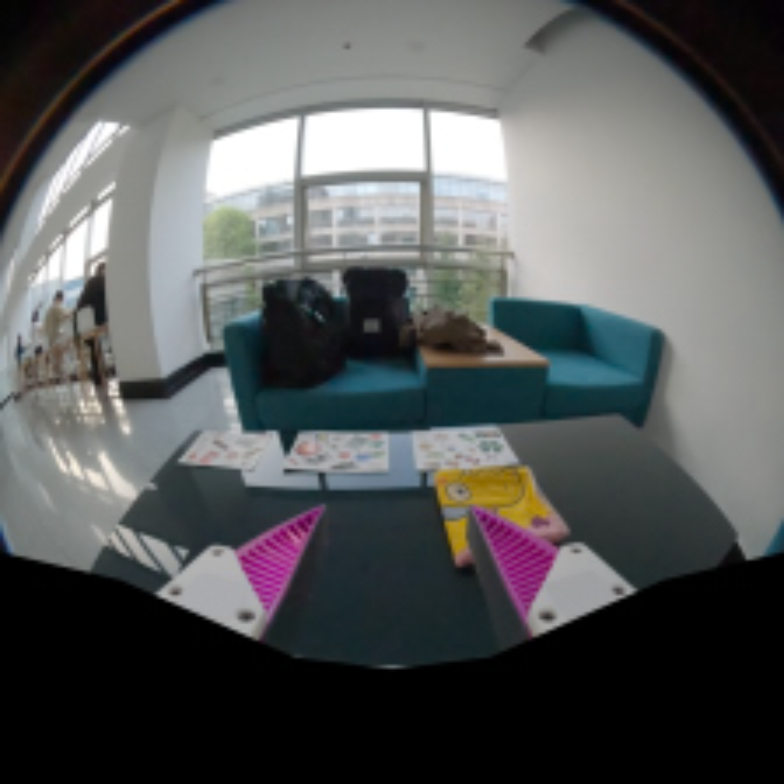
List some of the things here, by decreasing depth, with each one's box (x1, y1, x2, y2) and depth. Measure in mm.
1. black backpack: [343, 266, 410, 357]; 1367 mm
2. teal sofa: [490, 298, 662, 427]; 1319 mm
3. brown bag: [413, 304, 504, 354]; 1069 mm
4. teal sofa: [224, 312, 546, 430]; 1016 mm
5. black backpack: [262, 276, 346, 388]; 983 mm
6. white sticker sheet: [413, 427, 518, 472]; 633 mm
7. white sticker sheet: [284, 430, 388, 472]; 628 mm
8. white sticker sheet: [178, 430, 273, 469]; 614 mm
9. yellow cartoon pouch: [434, 466, 570, 567]; 460 mm

